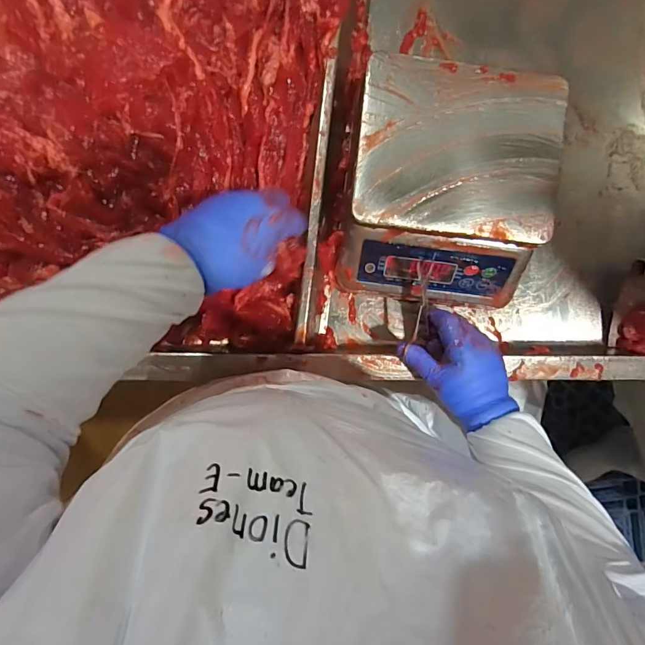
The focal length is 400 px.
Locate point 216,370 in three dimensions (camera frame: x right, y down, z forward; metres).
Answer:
(-0.131, 0.058, 0.508)

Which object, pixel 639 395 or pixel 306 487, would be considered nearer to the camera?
pixel 306 487

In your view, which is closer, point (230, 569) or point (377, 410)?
point (230, 569)

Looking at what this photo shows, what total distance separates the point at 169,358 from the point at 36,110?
32.4cm

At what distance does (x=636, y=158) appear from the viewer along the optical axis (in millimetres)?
538

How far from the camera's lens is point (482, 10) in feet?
1.759

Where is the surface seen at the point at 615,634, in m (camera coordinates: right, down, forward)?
(0.148, 0.156, 0.203)

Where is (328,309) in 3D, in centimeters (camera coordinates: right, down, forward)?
(0.9, -1.9, 54.7)

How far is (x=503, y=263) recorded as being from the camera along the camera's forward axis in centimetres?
47.1

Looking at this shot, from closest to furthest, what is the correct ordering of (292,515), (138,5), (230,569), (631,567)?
(230,569) < (292,515) < (631,567) < (138,5)

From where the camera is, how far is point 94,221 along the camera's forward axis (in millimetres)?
502

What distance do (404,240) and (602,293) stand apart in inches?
12.32

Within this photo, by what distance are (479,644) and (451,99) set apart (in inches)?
18.02

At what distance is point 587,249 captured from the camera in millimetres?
549

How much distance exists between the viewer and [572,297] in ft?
1.809

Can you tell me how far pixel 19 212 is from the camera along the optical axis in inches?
19.61

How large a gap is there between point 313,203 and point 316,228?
1.24 inches

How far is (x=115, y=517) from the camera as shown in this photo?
17.0 centimetres

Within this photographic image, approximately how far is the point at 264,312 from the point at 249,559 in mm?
369

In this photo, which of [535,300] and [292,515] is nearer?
[292,515]

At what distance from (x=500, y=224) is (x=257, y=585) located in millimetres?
405

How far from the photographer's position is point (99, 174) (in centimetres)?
48.2

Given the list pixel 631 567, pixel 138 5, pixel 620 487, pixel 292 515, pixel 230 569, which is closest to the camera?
pixel 230 569
